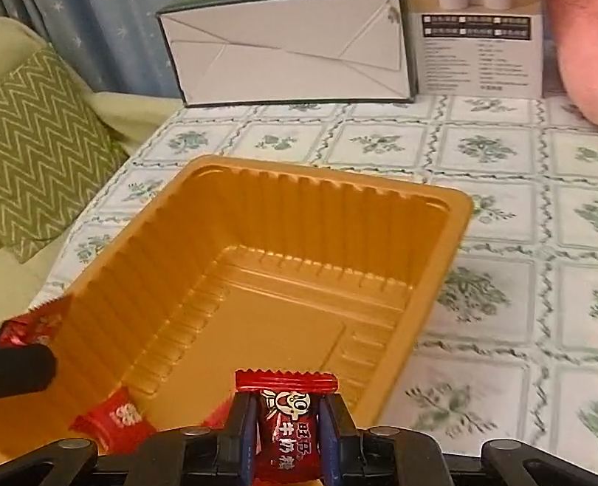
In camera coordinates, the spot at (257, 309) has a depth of 374 millimetres.
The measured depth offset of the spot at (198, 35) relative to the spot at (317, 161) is 80 millimetres.
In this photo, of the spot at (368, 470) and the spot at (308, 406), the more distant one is the spot at (308, 406).
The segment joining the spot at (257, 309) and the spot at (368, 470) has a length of 287 millimetres.
